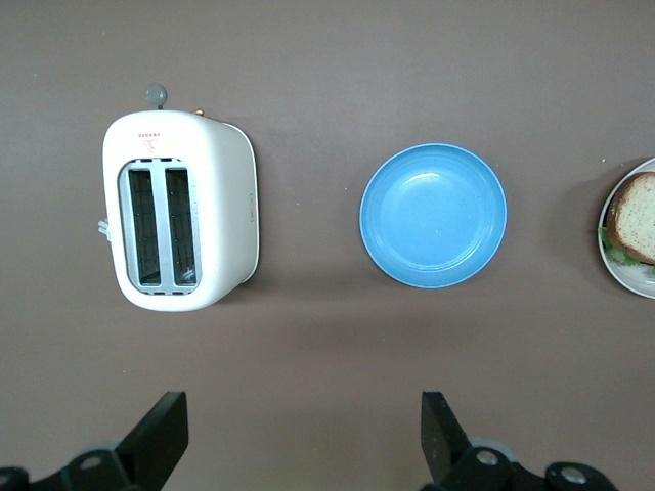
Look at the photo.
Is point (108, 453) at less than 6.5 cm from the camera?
Nope
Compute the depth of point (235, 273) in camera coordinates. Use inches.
19.4
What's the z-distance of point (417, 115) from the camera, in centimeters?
54.4
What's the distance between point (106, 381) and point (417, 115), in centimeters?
64.7
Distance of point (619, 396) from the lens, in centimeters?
58.8
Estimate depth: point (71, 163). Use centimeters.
59.6
